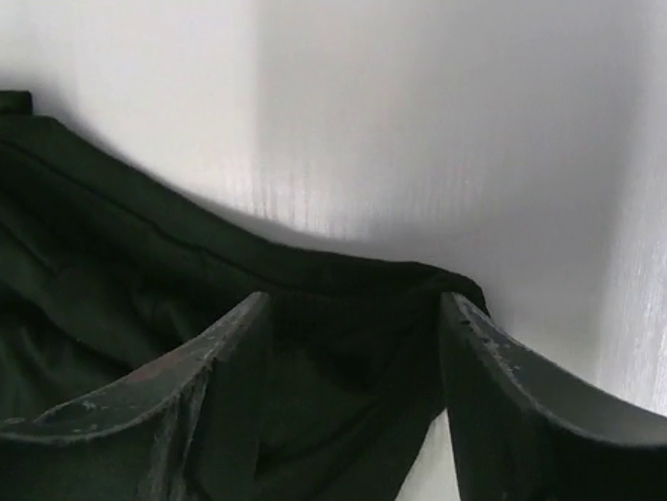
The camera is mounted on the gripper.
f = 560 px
(1) How far does the camera sit from the black t-shirt at 86,254 in cm? Answer in JSON.
Solution: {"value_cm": 19.9}
(2) Depth to the spot at pixel 657,166, please. Give it in cm. Answer in JSON.
Solution: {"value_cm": 12.8}
(3) So how far away from us is the spot at pixel 118,198 in this picture in cm? Answer in JSON.
Solution: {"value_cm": 19.3}
